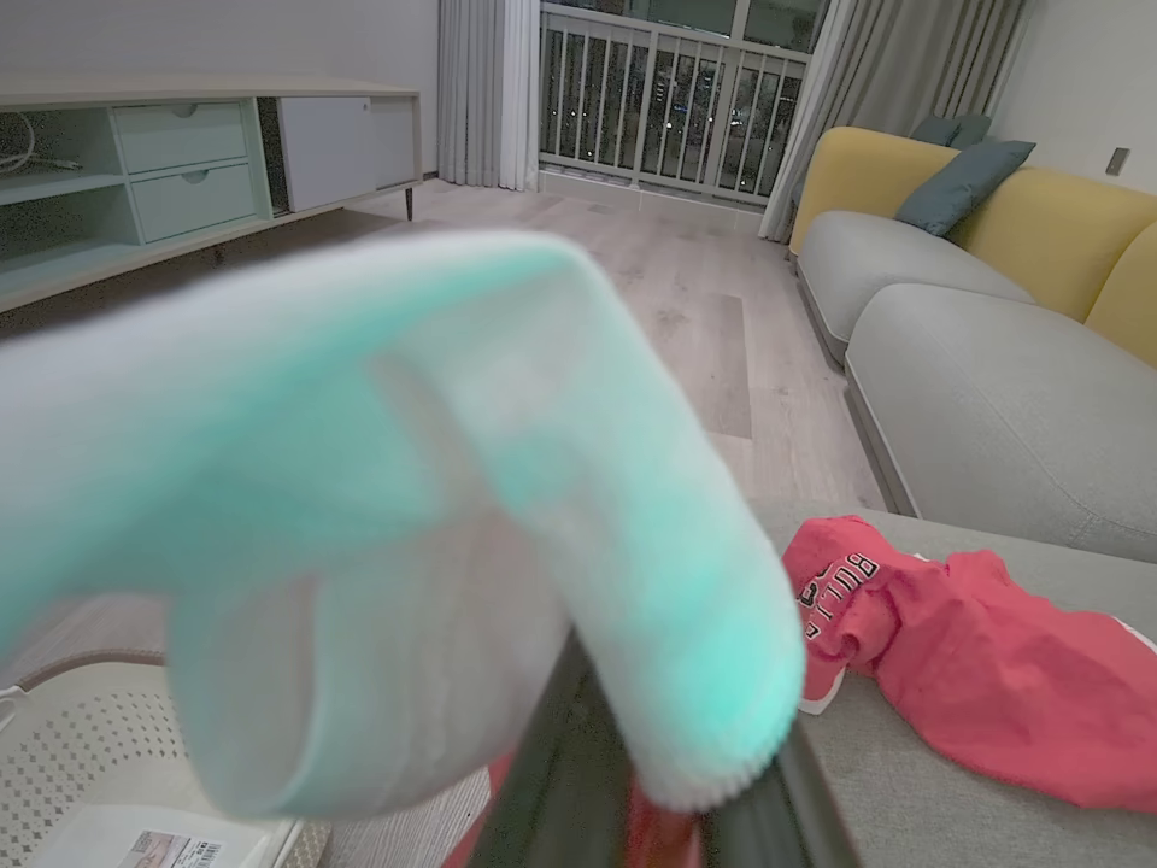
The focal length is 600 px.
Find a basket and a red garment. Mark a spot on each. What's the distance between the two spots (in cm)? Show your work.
Basket: pixel (70, 791), depth: about 55.0 cm
Red garment: pixel (1029, 685), depth: about 34.8 cm
Gap in the image plane: about 80.8 cm
Depth gap = 55.0 - 34.8 = 20.2 cm
Distance = sqrt(gap in the image plane^2 + depth gap^2) = sqrt(80.8^2 + 20.2^2) = 83.3 cm
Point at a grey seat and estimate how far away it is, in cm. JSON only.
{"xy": [1040, 441], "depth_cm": 85.4}
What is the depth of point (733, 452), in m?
1.396
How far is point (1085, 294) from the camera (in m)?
1.714
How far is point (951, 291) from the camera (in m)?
1.579
